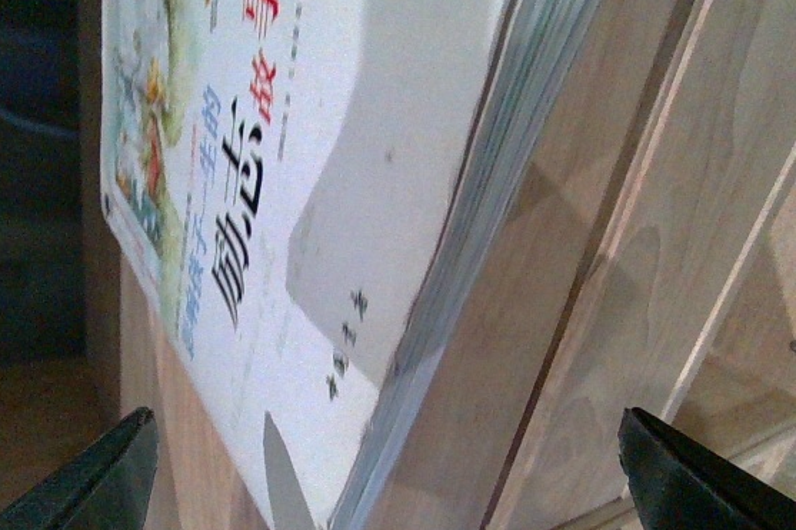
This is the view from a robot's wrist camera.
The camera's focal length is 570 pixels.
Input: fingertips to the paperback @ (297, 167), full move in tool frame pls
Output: left by 1.6 cm / up by 3.6 cm / forward by 3.5 cm
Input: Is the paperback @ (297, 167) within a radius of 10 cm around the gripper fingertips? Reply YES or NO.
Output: YES
